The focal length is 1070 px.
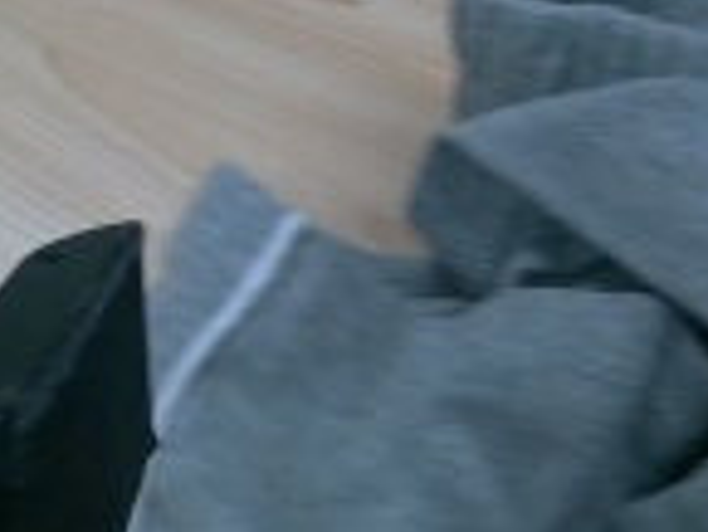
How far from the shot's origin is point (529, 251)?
17.7cm

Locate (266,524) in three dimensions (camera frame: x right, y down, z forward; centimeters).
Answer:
(-1.3, 3.9, 16.1)

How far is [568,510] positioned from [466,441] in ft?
0.061

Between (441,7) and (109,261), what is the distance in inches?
7.19

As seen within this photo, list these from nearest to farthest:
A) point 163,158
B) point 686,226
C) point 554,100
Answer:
point 686,226, point 554,100, point 163,158

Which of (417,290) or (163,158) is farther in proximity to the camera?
(163,158)

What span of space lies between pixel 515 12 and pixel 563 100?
0.059 feet

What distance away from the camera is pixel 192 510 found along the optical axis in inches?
6.38

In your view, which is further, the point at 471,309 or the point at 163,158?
the point at 163,158

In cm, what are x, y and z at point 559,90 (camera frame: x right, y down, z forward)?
(3.4, -2.9, 17.4)

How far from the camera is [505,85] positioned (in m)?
0.180

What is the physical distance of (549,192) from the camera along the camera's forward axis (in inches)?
6.49

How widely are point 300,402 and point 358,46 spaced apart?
0.357 feet

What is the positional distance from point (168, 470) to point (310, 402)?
0.025 metres

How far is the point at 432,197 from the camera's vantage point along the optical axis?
0.188m

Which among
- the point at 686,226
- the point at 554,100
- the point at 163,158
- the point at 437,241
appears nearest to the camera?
the point at 686,226

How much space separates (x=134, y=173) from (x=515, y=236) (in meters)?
0.095

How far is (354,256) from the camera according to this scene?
0.182m

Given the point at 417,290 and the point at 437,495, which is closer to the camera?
the point at 437,495

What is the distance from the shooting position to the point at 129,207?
23.1cm

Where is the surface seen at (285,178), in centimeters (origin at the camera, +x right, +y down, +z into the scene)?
(-1.5, -2.0, 23.4)

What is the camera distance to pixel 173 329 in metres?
0.170

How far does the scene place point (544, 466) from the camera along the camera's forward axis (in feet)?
0.514
